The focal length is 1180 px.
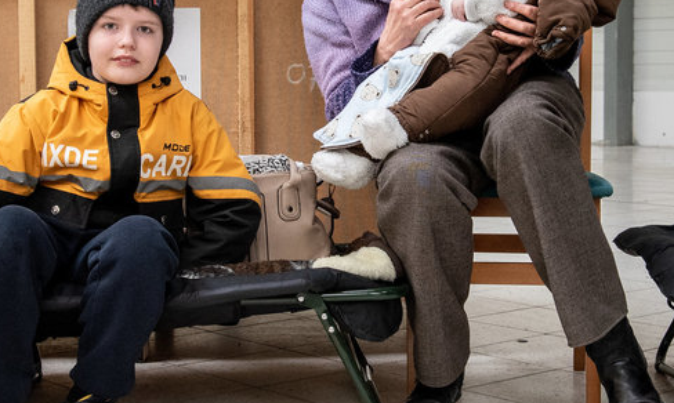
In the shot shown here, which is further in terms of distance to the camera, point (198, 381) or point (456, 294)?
point (198, 381)

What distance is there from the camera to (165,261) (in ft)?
6.94

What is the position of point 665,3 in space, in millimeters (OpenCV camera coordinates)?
(2563, -1552, 9340)

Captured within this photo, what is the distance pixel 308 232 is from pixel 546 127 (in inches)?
25.3

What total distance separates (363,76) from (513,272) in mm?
556

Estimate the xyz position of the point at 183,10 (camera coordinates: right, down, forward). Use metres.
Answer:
(-0.42, -0.52, 3.21)

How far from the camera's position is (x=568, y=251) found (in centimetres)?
218

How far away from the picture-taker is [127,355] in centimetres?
209

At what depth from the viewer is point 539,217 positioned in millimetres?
2207

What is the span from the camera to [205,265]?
7.78ft

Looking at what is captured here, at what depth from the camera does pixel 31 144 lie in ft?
7.35

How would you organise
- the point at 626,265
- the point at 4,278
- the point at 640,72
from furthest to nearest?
the point at 640,72
the point at 626,265
the point at 4,278

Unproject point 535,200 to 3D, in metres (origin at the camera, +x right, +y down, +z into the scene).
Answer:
(0.37, 0.00, 2.21)

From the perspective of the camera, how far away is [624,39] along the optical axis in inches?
375

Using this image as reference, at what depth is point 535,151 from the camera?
2.21 metres

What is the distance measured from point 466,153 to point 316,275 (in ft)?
1.36

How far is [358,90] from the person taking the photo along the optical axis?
2.56 meters

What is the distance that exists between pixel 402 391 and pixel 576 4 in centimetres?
91

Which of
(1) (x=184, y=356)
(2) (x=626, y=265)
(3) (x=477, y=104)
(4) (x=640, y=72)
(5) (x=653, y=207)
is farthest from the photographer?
(4) (x=640, y=72)

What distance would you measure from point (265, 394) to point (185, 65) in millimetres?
1065

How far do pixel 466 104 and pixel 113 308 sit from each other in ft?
2.64

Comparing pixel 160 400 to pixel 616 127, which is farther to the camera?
pixel 616 127

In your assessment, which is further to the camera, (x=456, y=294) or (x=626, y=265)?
(x=626, y=265)
